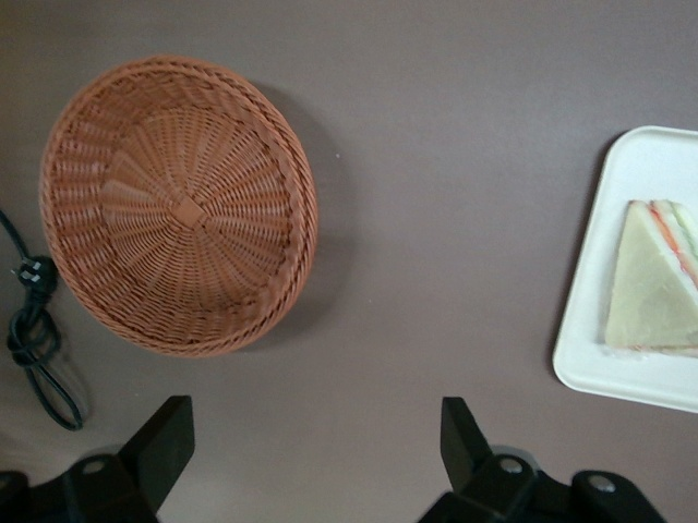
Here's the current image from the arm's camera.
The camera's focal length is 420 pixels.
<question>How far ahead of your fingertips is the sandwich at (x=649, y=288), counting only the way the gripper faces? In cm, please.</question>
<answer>21.0cm</answer>
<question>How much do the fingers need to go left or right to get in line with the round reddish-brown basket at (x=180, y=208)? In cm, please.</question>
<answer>Left 17.1cm</answer>
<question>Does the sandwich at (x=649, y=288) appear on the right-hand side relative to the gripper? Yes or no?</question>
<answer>Yes</answer>
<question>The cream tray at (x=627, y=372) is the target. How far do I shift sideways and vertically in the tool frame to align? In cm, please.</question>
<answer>Right 30.0cm / down 10.1cm</answer>
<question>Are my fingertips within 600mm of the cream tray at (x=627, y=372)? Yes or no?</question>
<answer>Yes</answer>
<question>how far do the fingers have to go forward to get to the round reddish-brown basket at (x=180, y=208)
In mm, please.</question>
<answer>307mm</answer>
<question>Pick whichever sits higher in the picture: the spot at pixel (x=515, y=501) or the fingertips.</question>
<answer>The fingertips</answer>
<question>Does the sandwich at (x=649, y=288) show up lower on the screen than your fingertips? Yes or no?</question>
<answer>No</answer>
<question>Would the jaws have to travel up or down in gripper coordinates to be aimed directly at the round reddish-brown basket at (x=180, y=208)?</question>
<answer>Up</answer>
